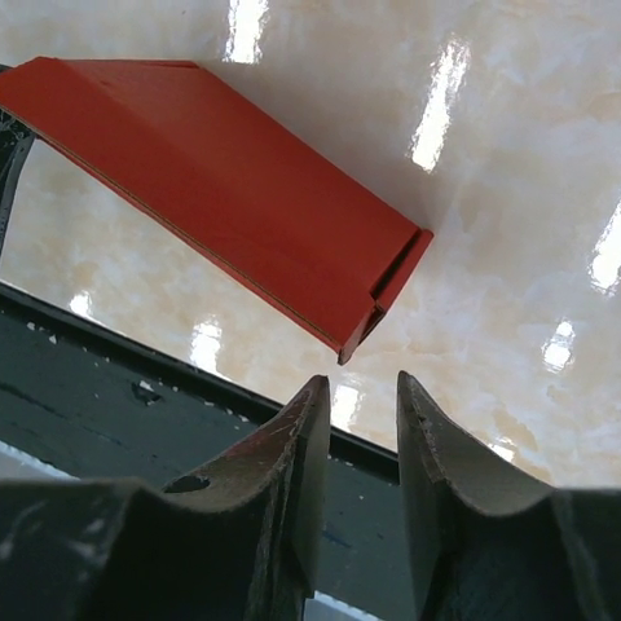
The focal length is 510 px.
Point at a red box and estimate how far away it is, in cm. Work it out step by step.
Position in the image: (157, 128)
Endpoints: (67, 61), (392, 302)
Size in pixels = √((392 - 67)² + (302 - 61)²) = 405 px
Physical size ≈ 12.5 cm
Depth = focal length · physical size / size in pixels = 510 · 12.5 / 405 = 15.7 cm
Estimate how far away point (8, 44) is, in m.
0.238
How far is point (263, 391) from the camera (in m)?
0.289
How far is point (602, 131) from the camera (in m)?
0.189
